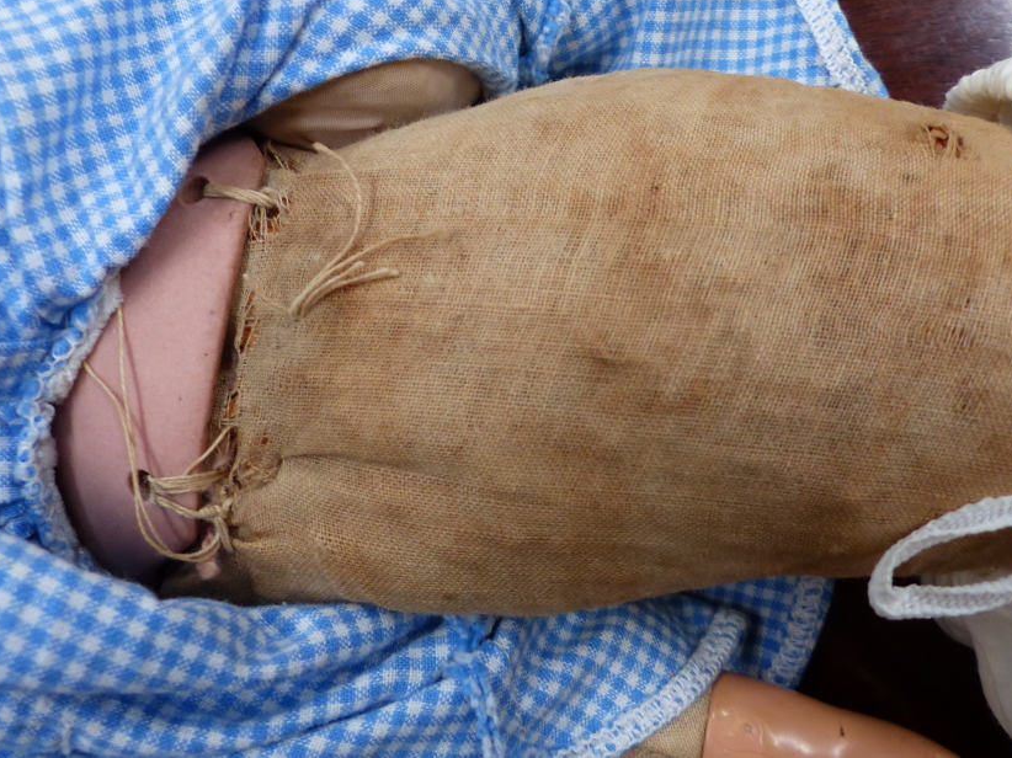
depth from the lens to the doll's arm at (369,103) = 17.5 centimeters.
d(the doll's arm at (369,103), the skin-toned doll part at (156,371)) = 6.0 centimeters.
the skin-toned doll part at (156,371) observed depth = 15.6 centimeters.
